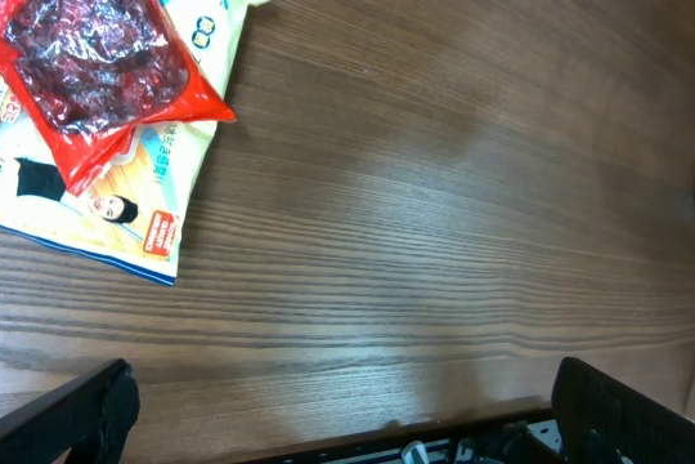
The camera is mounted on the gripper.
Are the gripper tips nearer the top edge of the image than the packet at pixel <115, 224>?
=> no
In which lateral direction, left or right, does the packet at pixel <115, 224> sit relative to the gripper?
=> left
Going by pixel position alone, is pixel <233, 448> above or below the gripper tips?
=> below
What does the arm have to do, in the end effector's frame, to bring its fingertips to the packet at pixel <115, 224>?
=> 0.137 m to the left, 0.034 m down and 0.157 m forward
